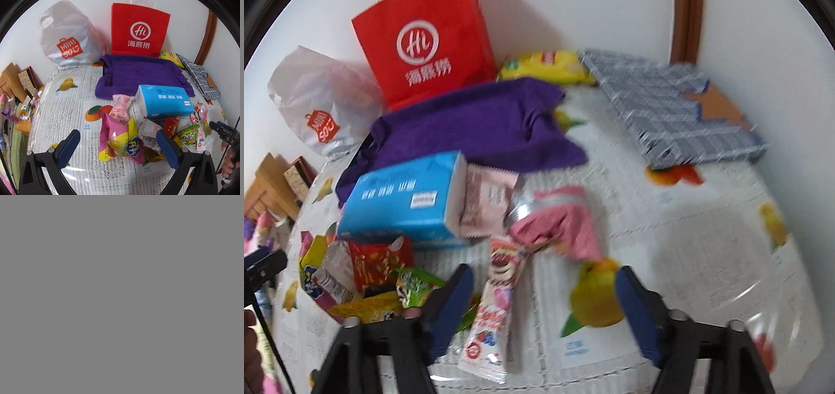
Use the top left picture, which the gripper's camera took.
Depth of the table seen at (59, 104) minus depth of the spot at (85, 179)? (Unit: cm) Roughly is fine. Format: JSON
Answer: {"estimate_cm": 10}
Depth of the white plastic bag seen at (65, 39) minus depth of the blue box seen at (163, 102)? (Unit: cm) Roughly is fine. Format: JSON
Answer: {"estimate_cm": 3}
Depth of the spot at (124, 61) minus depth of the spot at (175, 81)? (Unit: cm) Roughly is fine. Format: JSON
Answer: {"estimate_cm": 5}
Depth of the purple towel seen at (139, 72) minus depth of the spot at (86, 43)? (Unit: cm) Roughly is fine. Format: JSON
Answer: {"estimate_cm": 8}
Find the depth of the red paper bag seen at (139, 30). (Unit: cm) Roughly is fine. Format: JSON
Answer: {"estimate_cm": 27}
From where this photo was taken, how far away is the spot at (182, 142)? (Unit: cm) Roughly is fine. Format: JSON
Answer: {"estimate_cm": 18}
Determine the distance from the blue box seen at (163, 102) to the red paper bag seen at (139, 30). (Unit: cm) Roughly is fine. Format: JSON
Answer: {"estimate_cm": 30}
